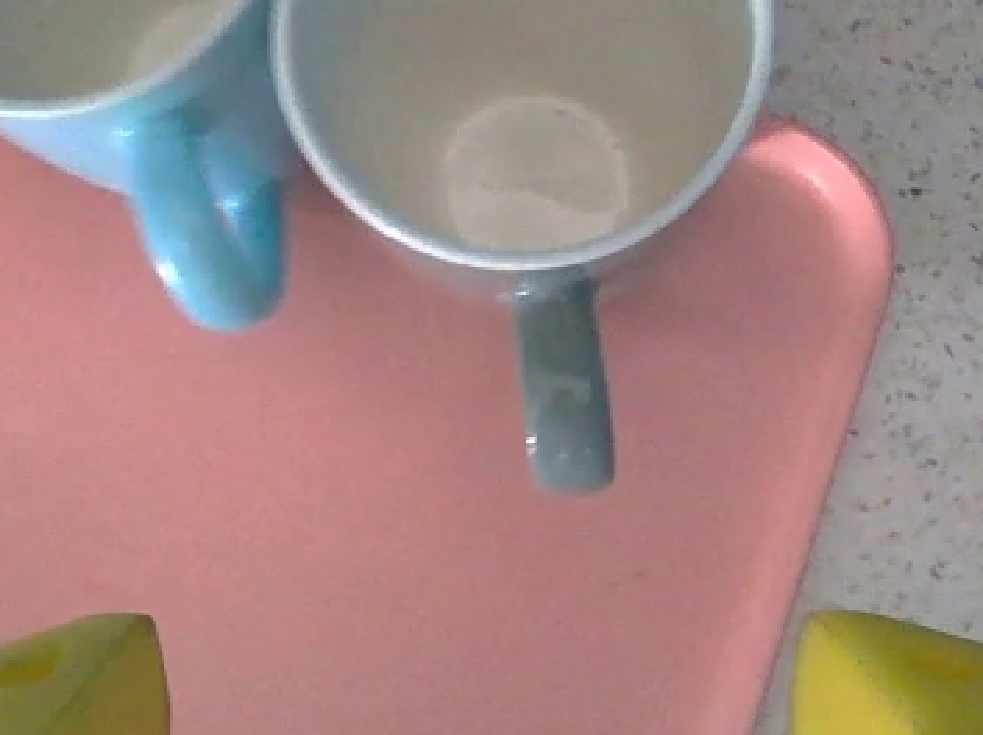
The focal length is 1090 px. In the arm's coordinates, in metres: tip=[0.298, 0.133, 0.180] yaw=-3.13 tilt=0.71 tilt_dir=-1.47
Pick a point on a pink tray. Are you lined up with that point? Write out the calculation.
Pink tray: at (263, 616)
Going straight down, the gripper lands at: (528, 587)
Error right in the picture ≈ -0.063 m
Error up in the picture ≈ -0.006 m
Picture right, in the arm's axes = (cos(yaw), sin(yaw)) = (cos(-3.13), sin(-3.13)) = (-1.000, -0.012)
Picture up, in the arm's axes = (-sin(yaw), cos(yaw)) = (0.012, -1.000)
Move = error right * picture right + error up * picture up = -0.063 * (-1.000, -0.012) + (-0.006) * (0.012, -1.000) = (0.063, 0.007) m
New position = tip + move = (0.298, 0.133) + (0.063, 0.007) = (0.361, 0.140) m
Distance to move = sqrt(0.063^2 + 0.007^2) = 0.063 m
Lined up (within 0.02 m)? 0.063 >= 0.02, so no
